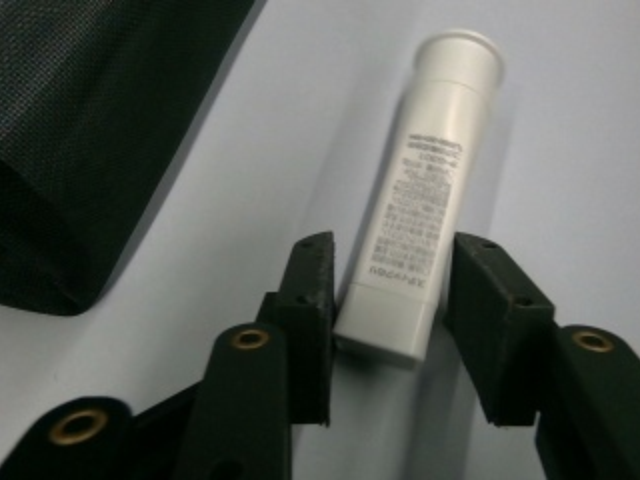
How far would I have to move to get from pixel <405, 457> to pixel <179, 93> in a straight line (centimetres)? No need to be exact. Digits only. 11
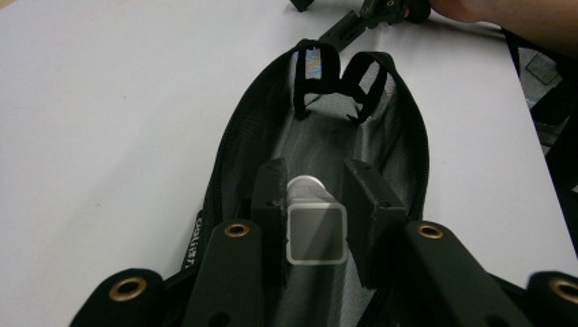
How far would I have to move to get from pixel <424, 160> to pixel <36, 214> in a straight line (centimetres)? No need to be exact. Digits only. 22
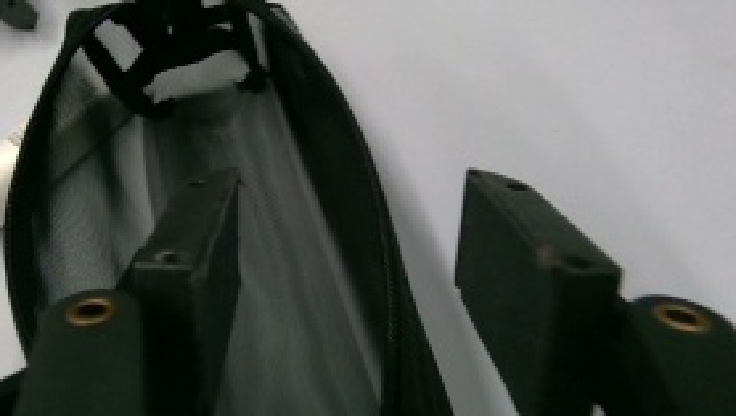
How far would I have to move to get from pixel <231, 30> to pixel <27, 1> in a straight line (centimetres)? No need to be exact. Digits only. 15
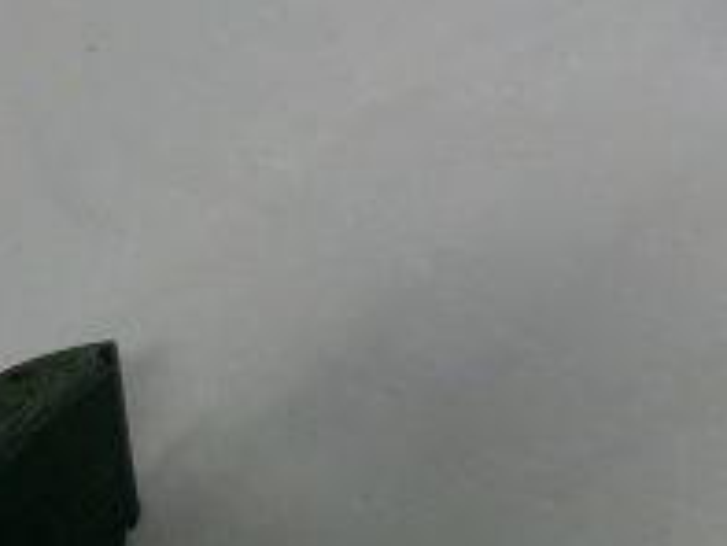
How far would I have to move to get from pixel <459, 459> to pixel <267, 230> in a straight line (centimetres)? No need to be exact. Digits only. 4
